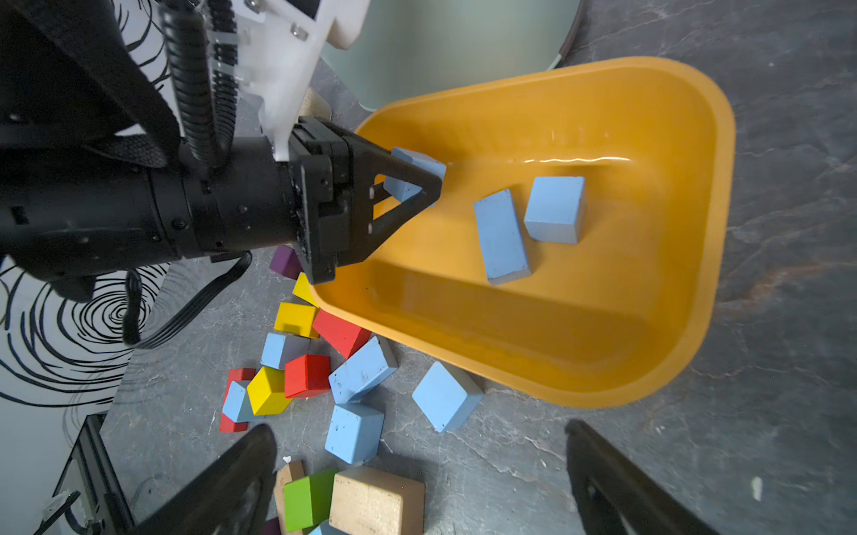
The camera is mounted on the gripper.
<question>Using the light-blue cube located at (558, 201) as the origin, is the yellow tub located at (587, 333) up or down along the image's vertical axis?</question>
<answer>Down.</answer>
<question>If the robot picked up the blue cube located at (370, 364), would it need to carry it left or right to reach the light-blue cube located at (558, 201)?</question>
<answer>Right.</answer>
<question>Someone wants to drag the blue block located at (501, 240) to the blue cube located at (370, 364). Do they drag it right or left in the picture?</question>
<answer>Left.</answer>
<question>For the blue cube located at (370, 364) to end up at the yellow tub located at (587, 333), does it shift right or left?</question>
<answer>Right.</answer>
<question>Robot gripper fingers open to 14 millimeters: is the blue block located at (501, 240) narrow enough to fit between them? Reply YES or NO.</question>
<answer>NO.</answer>
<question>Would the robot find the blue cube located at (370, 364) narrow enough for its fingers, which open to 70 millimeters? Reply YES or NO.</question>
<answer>YES.</answer>
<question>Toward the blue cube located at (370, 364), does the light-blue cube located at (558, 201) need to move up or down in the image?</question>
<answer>Down.</answer>
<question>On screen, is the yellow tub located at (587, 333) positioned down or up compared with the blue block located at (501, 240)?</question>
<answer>Down.</answer>
